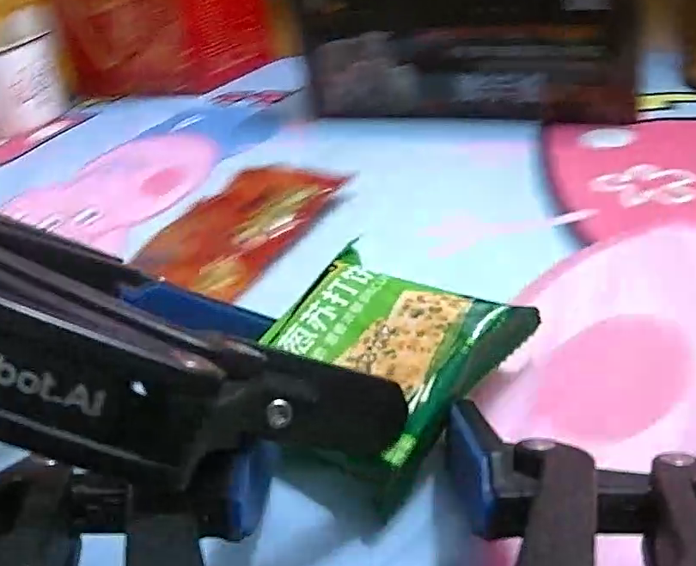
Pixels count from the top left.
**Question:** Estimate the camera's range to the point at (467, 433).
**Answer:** about 120 mm

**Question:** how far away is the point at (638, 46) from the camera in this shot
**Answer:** about 289 mm

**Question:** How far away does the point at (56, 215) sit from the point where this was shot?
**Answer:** about 352 mm

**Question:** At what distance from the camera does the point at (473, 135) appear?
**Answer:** about 327 mm

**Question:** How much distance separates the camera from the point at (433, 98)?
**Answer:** about 353 mm

